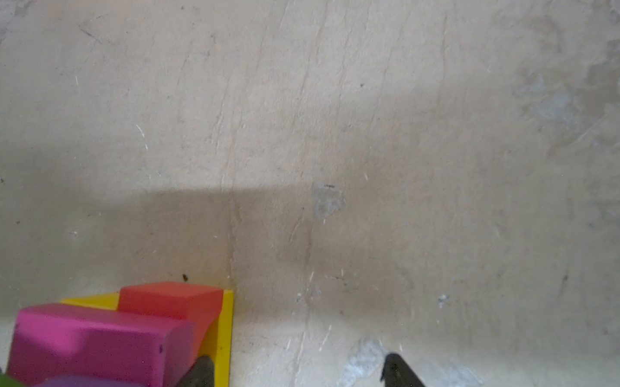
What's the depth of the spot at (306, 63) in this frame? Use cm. That's 16.5 centimeters.
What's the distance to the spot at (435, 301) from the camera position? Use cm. The depth is 13.1 centimeters.
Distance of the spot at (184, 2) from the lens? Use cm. Roughly 18.7 centimeters from the viewpoint.
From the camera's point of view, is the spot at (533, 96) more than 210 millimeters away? no
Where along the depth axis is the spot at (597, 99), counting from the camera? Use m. 0.138 meters.
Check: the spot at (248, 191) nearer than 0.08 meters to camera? no
